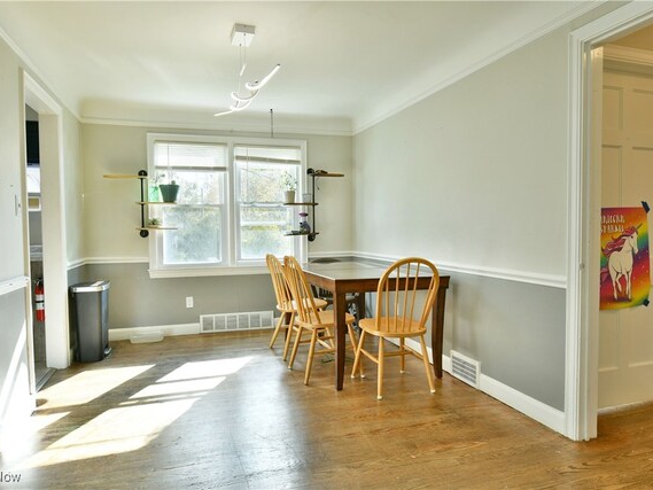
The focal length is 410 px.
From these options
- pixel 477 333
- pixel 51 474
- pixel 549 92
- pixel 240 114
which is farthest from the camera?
pixel 240 114

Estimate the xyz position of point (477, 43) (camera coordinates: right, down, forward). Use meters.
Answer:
(1.03, -1.38, 2.82)

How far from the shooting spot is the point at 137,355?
3.72 m

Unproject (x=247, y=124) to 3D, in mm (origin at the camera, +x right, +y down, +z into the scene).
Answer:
(-882, -1339, 4584)

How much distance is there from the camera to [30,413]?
2469 millimetres

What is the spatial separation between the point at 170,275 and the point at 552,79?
3.73 meters

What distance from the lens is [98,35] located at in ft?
8.82

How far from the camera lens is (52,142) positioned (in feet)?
10.9

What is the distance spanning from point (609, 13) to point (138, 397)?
3.48 metres

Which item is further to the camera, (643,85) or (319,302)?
(319,302)

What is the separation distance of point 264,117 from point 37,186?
2.36 meters

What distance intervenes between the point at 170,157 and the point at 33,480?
3.22 meters

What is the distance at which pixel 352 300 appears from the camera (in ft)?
12.8

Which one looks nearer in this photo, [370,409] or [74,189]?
[370,409]

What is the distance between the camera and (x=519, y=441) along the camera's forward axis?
2.18m

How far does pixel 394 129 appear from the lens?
4.01 m

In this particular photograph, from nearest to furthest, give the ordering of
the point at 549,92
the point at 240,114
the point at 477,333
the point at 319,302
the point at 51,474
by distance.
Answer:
the point at 51,474 < the point at 549,92 < the point at 477,333 < the point at 319,302 < the point at 240,114

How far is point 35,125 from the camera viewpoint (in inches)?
150

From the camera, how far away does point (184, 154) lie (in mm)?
4399

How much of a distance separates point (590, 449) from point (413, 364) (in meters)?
1.47

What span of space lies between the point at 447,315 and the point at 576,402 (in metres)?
1.15

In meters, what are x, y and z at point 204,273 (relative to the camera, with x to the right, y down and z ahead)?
(-1.31, 0.31, 4.42)

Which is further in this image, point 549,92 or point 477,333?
point 477,333
